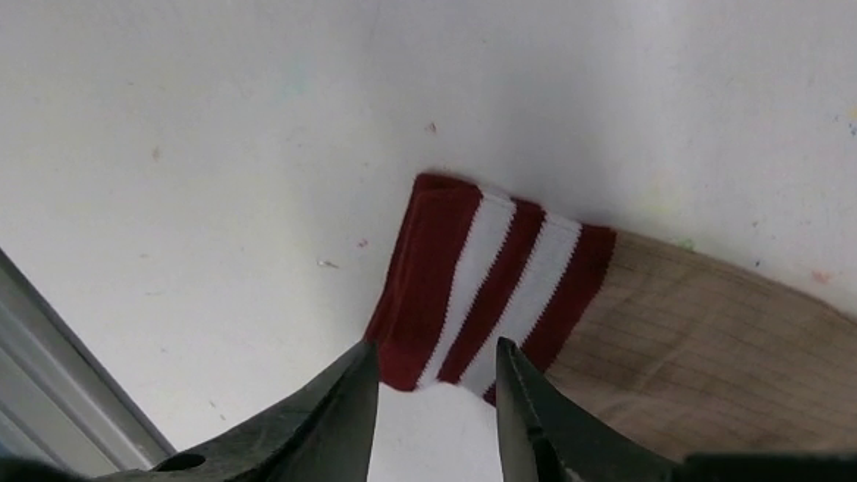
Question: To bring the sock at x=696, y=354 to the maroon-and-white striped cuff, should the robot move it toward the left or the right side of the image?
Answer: left

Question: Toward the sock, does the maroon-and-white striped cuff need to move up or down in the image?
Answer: down

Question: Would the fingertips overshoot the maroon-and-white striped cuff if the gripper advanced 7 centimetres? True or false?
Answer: true

